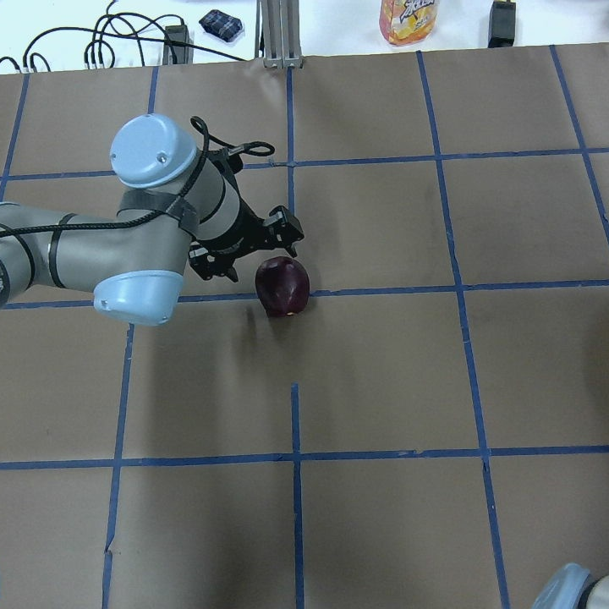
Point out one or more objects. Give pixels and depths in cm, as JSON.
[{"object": "orange drink bottle", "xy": [400, 22], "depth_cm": 114.8}, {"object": "aluminium frame post", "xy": [282, 46], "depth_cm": 102.6}, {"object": "dark blue checkered pouch", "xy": [218, 24], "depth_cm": 121.1}]
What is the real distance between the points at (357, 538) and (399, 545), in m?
0.05
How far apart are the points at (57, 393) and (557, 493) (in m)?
0.68
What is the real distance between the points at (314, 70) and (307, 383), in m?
0.58
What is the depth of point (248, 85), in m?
1.05
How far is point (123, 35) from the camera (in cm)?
123.2
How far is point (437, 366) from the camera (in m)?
0.83
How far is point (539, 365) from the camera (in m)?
0.82
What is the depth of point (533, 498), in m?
0.75
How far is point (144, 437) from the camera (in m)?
0.80
